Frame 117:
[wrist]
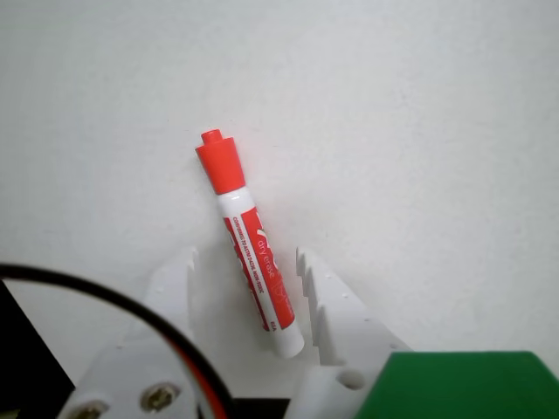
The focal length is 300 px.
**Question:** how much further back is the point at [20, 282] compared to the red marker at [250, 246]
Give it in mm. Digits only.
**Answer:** 43

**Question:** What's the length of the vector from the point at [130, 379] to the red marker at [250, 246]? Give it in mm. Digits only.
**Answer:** 84

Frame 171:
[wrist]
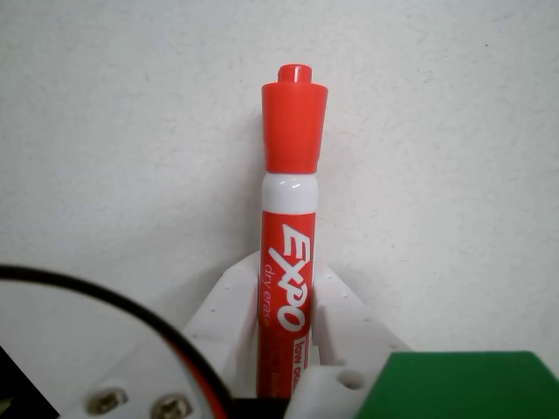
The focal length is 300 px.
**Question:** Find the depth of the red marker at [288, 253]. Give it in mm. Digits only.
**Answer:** 101

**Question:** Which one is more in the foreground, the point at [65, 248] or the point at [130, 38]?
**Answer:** point at [130, 38]

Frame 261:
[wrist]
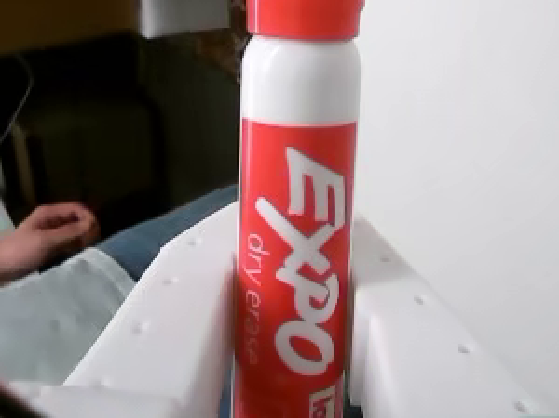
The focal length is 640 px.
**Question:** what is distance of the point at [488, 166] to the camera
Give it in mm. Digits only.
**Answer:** 345

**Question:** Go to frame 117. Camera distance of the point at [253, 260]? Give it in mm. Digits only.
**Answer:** 147

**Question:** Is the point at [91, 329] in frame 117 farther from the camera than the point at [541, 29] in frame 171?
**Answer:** Yes

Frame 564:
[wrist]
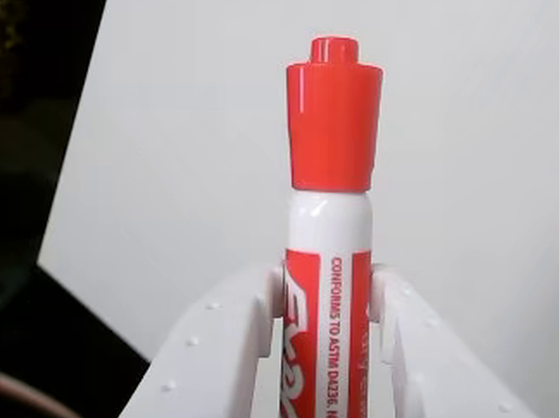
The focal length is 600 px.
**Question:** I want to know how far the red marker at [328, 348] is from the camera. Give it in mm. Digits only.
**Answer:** 138

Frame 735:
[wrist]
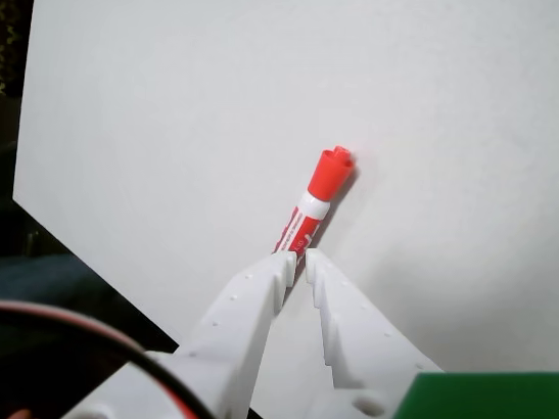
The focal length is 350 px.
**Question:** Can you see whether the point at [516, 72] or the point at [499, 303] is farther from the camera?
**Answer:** point at [499, 303]

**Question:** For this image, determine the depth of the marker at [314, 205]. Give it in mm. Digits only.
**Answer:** 183

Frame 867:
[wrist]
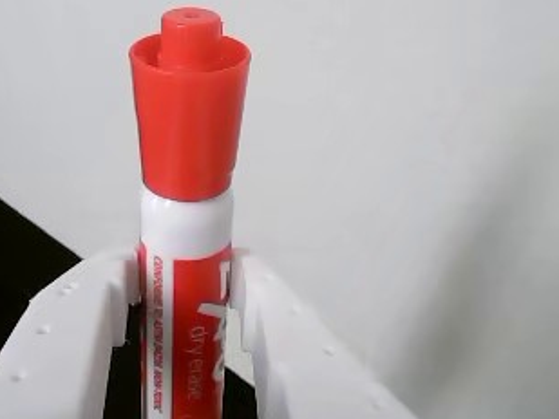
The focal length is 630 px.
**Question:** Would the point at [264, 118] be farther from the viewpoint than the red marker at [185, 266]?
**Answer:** Yes

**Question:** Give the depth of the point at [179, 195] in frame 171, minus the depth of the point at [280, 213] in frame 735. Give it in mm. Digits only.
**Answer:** -96

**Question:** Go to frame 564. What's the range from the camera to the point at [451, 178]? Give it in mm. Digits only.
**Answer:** 277

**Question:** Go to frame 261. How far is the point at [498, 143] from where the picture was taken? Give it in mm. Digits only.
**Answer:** 335

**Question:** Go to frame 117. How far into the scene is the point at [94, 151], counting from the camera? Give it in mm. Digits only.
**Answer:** 162

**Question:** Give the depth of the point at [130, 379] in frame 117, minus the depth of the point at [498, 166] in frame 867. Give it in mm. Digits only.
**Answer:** -160

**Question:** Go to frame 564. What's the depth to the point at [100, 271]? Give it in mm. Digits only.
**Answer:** 440

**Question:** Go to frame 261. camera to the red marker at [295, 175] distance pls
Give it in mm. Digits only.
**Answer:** 106

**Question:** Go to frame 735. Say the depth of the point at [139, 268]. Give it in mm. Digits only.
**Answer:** 295

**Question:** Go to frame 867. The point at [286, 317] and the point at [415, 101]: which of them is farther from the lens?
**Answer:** point at [415, 101]

